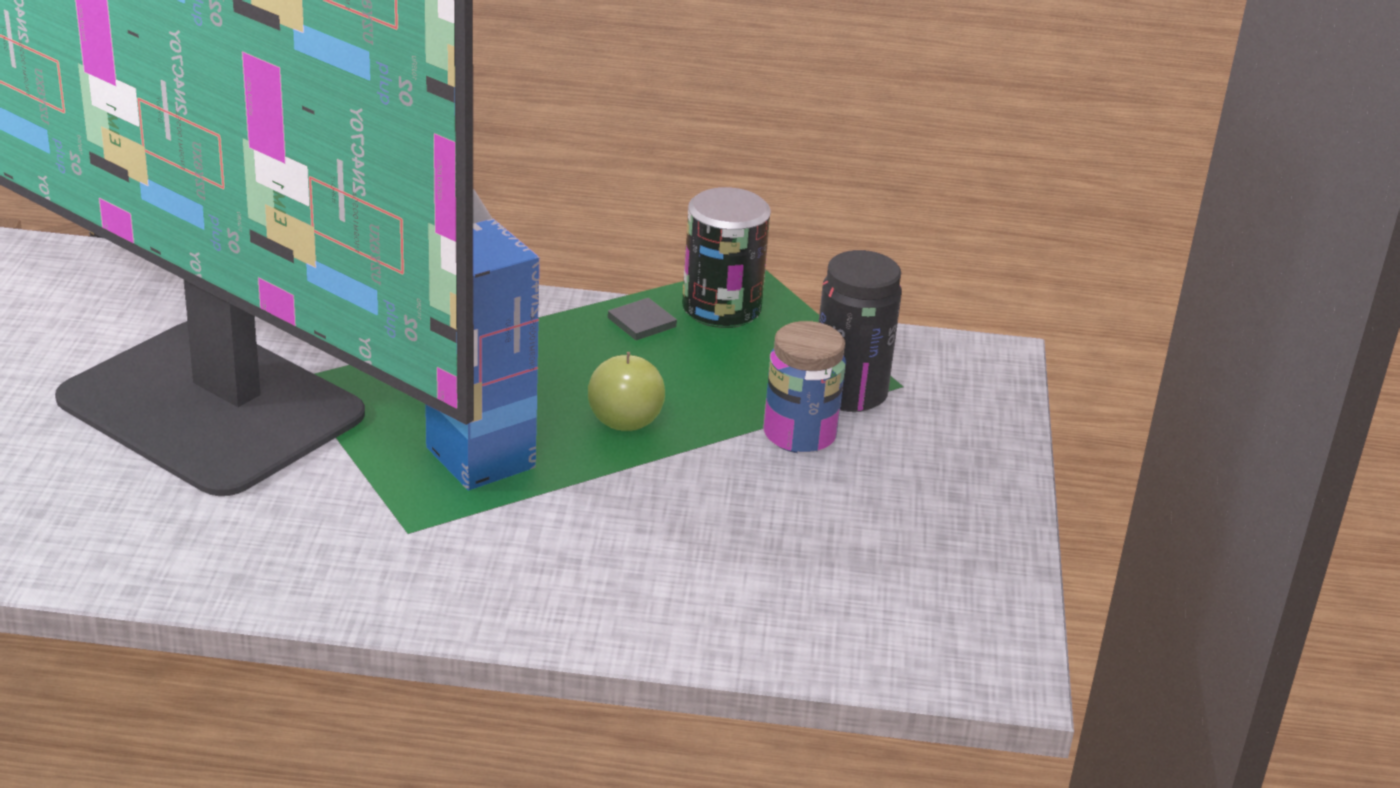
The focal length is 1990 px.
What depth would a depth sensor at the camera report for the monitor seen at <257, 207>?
about 1.50 metres

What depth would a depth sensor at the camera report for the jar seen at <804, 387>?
about 1.62 metres

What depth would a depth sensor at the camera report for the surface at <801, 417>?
about 1.63 metres

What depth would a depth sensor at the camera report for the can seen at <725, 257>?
about 1.77 metres

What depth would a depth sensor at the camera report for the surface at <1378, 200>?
about 1.19 metres

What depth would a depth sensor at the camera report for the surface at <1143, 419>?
about 3.36 metres

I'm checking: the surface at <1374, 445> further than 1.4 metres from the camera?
yes

